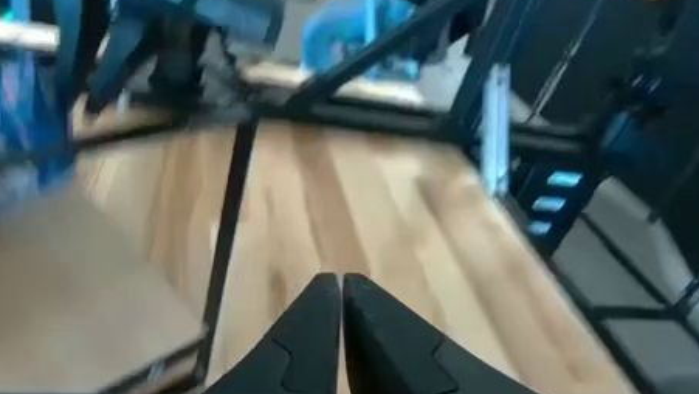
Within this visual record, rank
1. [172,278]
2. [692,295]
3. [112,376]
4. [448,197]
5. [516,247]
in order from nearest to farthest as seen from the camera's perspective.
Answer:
[112,376] < [172,278] < [516,247] < [448,197] < [692,295]

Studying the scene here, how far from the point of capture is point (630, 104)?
711mm

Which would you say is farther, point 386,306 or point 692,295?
point 692,295

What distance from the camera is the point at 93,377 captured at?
0.226 meters

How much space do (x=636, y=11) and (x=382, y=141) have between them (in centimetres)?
273.6

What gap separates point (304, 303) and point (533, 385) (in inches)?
13.09

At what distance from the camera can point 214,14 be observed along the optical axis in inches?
10.45

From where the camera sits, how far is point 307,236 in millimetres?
436

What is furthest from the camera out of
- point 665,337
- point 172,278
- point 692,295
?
point 692,295

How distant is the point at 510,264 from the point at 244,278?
25.5cm

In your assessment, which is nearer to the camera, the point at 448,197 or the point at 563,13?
the point at 448,197

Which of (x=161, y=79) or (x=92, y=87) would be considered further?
(x=161, y=79)

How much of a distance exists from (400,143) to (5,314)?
48.6 cm

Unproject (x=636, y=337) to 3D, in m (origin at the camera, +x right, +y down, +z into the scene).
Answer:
(1.031, 0.509, 1.900)

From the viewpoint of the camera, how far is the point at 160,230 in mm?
392

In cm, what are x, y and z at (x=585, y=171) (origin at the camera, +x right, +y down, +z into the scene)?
(32.7, -3.5, 73.6)

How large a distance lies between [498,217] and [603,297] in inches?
68.15

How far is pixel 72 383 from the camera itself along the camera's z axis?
22.1 cm

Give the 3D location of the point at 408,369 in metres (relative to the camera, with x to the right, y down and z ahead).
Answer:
(0.008, 0.023, 0.066)

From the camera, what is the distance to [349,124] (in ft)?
2.064

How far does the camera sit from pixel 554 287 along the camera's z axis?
0.473 meters

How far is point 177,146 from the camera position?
500 millimetres

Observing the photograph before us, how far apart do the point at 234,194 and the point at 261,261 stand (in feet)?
0.590
